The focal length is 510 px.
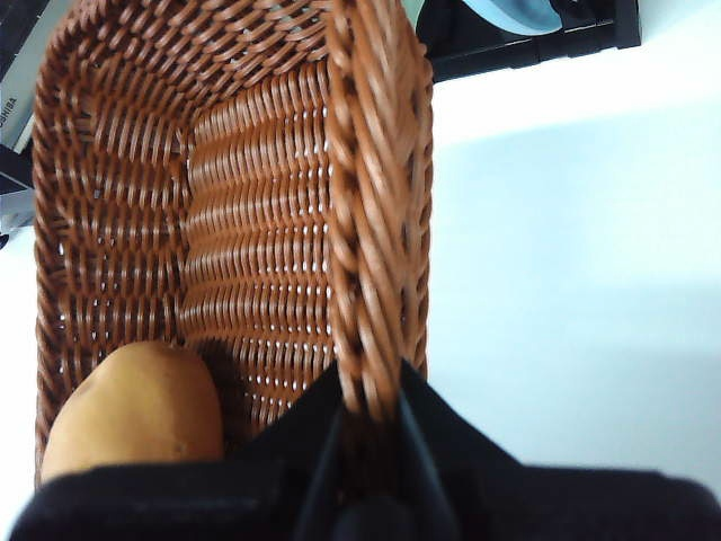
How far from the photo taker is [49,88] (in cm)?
22.0

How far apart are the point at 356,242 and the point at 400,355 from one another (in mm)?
26

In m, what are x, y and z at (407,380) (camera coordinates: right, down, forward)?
(0.008, 0.025, 0.112)

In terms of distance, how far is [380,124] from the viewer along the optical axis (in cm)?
10.8

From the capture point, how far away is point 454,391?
0.348 metres

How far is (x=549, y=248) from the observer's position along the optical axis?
1.175 feet

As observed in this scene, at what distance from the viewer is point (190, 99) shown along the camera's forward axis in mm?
240

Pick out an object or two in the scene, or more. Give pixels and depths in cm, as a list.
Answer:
- basket [260, 225]: 21.3 cm

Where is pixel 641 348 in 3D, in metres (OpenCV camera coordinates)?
(0.160, 0.047, 0.301)

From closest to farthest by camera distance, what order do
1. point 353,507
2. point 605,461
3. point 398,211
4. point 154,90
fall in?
point 353,507, point 398,211, point 154,90, point 605,461

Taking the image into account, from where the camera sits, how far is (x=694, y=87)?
35.5 cm

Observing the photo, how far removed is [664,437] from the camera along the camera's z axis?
27.5 cm

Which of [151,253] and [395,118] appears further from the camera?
[151,253]

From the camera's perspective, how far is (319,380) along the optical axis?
113mm

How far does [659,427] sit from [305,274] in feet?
0.716

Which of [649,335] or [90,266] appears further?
[649,335]

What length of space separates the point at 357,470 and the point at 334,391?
0.055ft

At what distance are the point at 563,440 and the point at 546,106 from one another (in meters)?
0.261
